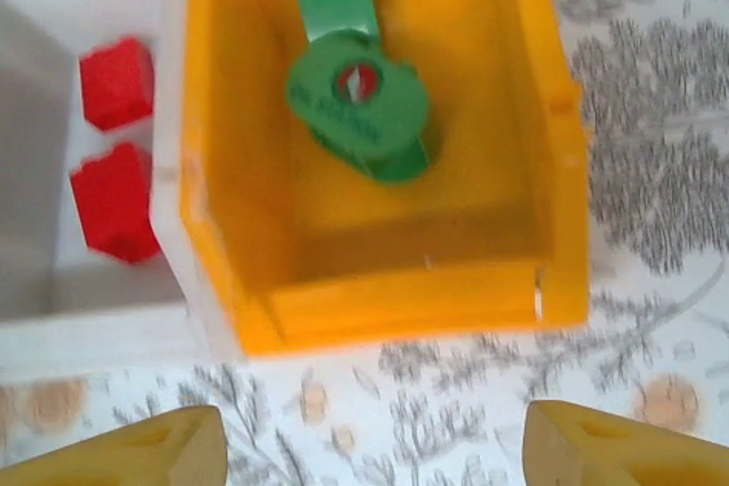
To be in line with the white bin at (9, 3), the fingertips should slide 16.4 cm to the left.
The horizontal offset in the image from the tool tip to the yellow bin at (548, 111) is 5.1 cm to the right.
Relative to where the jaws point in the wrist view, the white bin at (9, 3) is 3.9 cm up.
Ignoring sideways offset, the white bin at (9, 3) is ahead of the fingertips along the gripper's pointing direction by 21.8 cm.
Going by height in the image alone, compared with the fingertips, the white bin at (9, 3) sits higher.
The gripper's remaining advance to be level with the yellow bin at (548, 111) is 9.4 cm.
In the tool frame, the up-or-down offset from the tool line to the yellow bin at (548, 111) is 2.3 cm up.
